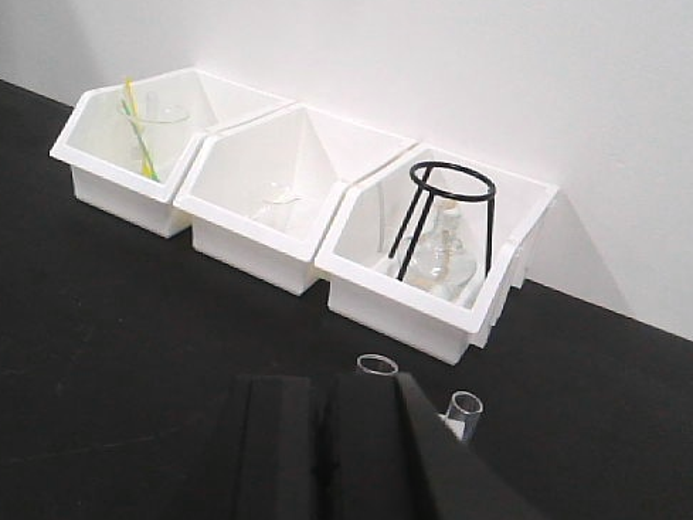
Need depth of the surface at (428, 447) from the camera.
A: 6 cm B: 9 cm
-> B
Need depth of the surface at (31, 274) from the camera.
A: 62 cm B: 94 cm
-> A
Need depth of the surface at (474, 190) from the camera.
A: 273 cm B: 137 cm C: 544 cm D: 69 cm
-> D
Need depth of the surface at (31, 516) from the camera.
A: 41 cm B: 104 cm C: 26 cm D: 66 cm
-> A
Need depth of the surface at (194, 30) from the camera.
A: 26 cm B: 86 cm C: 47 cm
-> B
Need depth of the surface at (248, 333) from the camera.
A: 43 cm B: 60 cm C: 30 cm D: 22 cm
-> B
